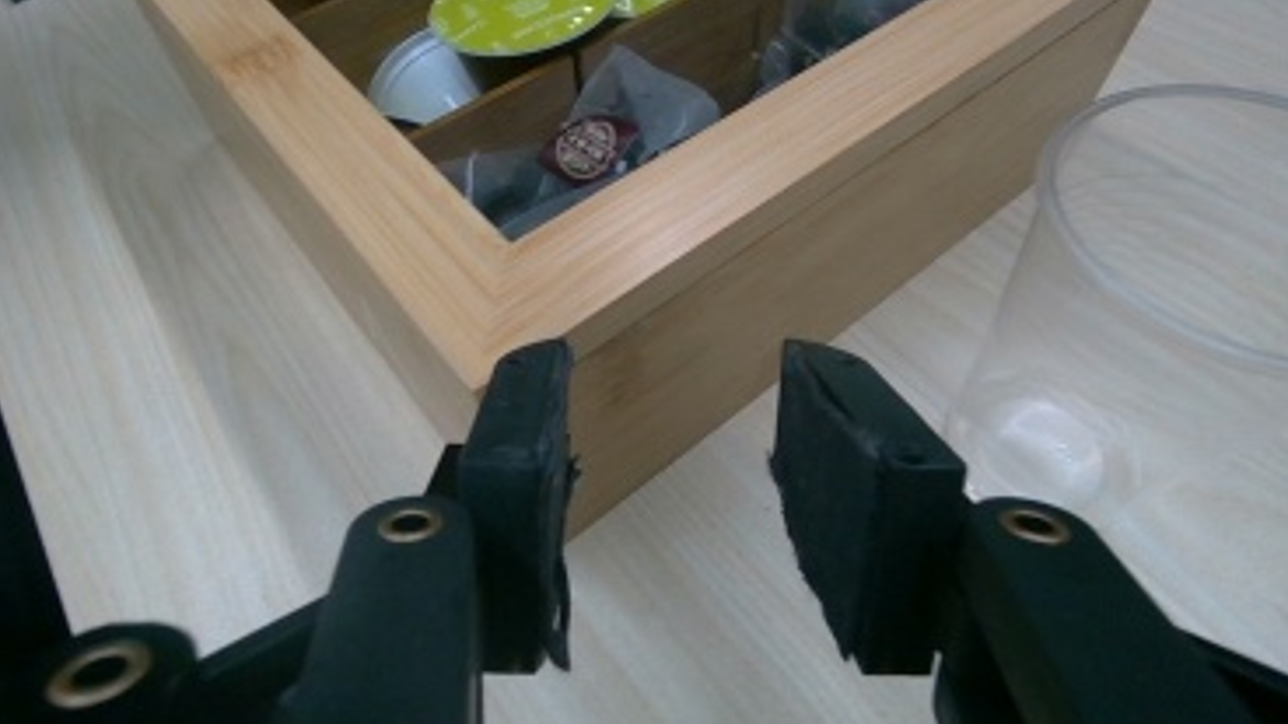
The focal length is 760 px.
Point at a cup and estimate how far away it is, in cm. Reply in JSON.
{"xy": [1167, 348], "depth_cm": 12.8}
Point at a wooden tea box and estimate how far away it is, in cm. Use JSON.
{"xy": [754, 236], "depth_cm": 15.4}
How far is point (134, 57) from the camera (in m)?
0.346
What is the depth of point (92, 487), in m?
0.221
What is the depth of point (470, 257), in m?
0.145
